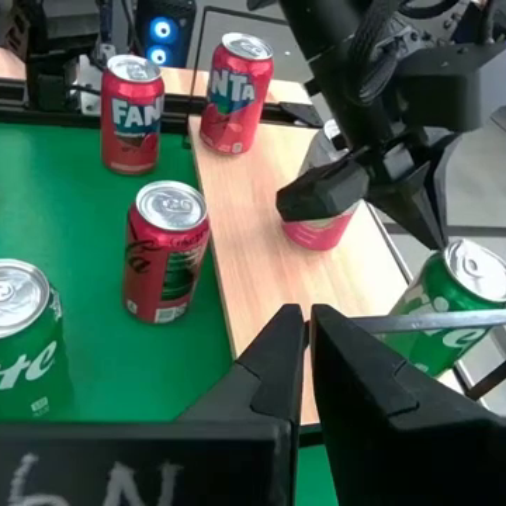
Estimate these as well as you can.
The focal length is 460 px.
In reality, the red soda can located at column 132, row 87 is 2.4 inches wide.
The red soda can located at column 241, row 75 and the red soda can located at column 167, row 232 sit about 8.5 inches from each other.
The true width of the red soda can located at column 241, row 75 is 2.4 inches.
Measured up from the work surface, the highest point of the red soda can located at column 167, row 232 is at 4.7 inches.
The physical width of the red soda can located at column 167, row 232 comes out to 2.4 inches.
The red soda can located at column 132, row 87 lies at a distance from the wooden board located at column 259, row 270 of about 8.8 inches.
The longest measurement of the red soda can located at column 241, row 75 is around 5.0 inches.
